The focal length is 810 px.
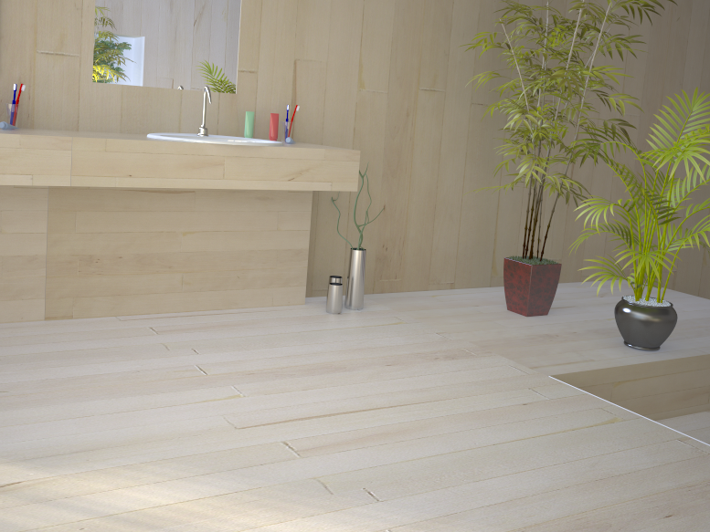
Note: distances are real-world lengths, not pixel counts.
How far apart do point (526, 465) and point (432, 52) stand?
2.53 m

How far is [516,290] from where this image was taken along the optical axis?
4.06 meters

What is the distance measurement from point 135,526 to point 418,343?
5.89ft

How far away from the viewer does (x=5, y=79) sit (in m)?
3.14

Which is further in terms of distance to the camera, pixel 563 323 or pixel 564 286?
pixel 564 286

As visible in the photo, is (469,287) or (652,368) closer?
(652,368)

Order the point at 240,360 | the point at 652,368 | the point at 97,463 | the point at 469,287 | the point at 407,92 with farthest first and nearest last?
the point at 469,287 > the point at 407,92 > the point at 652,368 > the point at 240,360 > the point at 97,463

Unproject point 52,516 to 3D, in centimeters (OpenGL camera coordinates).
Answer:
(-66, -55, -179)

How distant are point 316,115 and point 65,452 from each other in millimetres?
2233

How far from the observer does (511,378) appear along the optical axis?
3.04m

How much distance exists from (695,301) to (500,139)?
5.31ft

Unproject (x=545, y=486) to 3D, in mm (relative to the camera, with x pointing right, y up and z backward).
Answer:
(494, -571, -2159)

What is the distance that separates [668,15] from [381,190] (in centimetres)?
234

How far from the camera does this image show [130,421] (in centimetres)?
235

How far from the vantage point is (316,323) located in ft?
11.8

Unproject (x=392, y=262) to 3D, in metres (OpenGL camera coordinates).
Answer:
(0.20, 0.02, -4.30)

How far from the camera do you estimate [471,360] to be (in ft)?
10.6

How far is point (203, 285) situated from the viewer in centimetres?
362

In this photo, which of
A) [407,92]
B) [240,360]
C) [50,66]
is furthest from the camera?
[407,92]

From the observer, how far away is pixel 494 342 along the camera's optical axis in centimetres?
351

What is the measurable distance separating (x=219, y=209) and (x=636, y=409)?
77.2 inches

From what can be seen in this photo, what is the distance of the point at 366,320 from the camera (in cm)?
371
